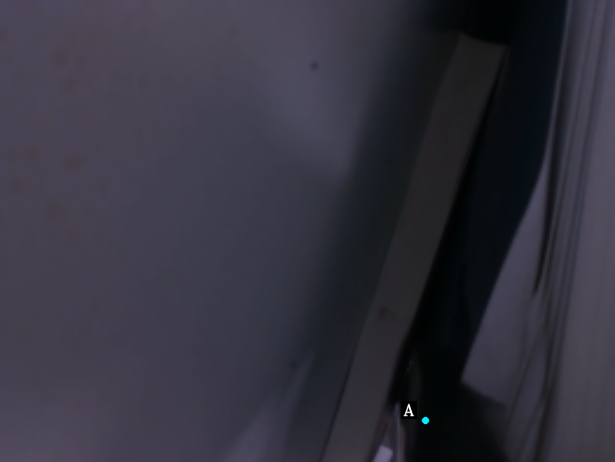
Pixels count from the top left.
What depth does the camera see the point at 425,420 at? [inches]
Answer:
approximately 3.2 inches
